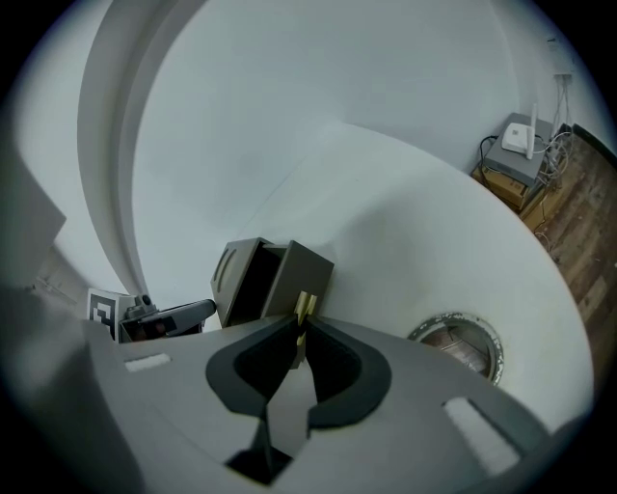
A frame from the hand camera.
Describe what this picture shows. A fisheye view over a gripper shows a small grey box-like object with an open compartment on a white surface, with electronic equipment and a wooden floor off to the right.
For the spot at (362,189) and the spot at (190,135), whose distance to the camera is larger? Reply in plain English. the spot at (190,135)
Which sits further from the lens, the spot at (388,128) or the point @ (304,304)? Reply in plain English. Farther: the spot at (388,128)
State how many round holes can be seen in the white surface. One
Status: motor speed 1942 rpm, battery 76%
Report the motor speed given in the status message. 1942 rpm
